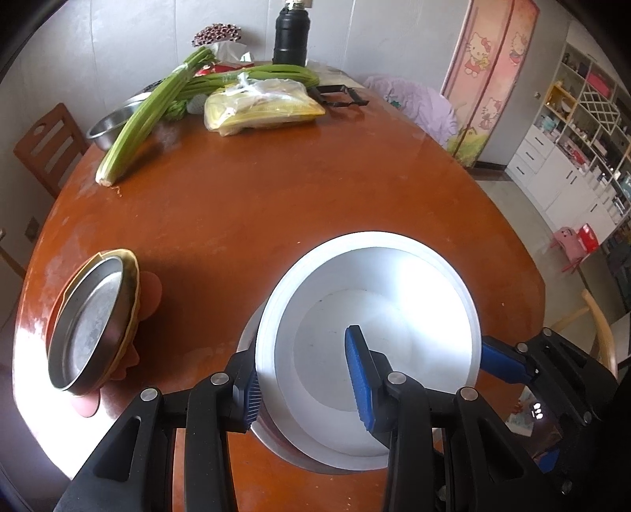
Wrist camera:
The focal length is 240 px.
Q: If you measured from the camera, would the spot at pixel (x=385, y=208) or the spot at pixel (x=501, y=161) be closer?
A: spot at pixel (x=385, y=208)
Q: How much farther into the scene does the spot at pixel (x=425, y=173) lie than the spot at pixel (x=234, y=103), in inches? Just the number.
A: 1.9
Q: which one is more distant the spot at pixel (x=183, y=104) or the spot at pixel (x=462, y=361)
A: spot at pixel (x=183, y=104)
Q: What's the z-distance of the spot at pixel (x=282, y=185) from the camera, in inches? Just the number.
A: 12.1
